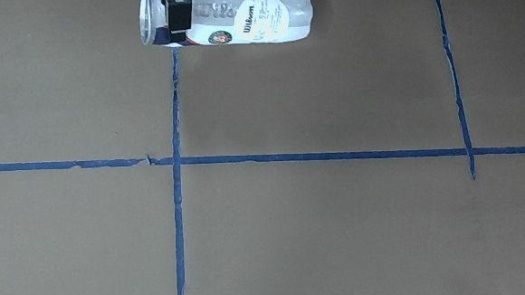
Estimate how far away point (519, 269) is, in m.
0.79
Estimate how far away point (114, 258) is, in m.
0.78
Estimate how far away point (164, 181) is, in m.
0.82
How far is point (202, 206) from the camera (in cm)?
81.0
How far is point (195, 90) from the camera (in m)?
0.88
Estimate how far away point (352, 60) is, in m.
0.91
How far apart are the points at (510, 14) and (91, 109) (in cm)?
64.3
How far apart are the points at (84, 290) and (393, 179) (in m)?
0.42
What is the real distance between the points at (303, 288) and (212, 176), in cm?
18.0
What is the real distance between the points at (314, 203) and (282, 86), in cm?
17.0
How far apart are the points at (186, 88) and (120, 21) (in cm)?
14.4
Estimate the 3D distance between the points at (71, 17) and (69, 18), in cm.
0.3
